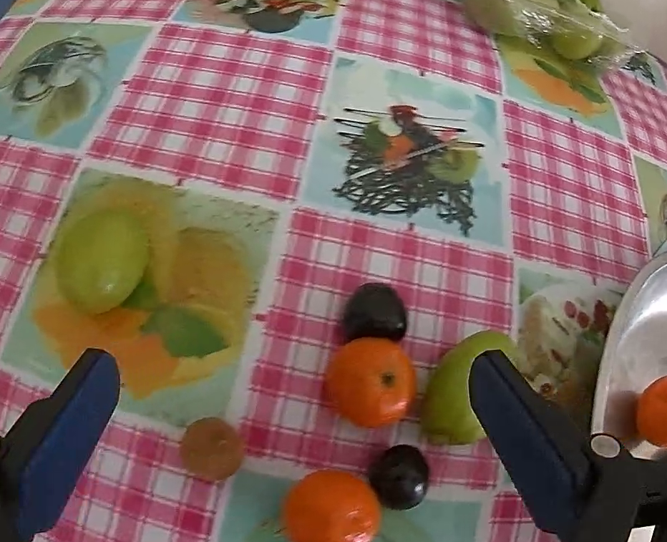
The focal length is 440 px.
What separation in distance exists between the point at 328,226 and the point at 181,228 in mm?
73

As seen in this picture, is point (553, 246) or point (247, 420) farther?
point (553, 246)

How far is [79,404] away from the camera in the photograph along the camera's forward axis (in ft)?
0.26

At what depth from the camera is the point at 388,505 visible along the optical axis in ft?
0.52

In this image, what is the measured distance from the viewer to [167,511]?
0.506 ft

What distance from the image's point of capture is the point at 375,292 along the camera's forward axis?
18.8cm

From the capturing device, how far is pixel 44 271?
183mm

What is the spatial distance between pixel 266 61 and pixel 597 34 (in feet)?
0.90

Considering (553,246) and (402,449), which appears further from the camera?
(553,246)

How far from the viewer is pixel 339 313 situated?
202 mm

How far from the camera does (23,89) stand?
22.2 centimetres

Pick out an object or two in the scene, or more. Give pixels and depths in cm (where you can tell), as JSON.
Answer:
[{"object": "small brown fruit", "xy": [213, 447], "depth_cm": 15.0}, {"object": "green fruit", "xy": [459, 394]}]

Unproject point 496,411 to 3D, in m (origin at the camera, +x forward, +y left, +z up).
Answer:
(0.100, -0.041, -0.035)

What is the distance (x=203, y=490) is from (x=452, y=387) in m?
0.11

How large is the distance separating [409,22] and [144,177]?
0.756 feet

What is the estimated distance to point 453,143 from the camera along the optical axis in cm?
25.3

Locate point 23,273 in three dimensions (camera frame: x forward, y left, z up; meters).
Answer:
(0.180, 0.154, -0.005)

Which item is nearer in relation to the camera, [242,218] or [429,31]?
[242,218]
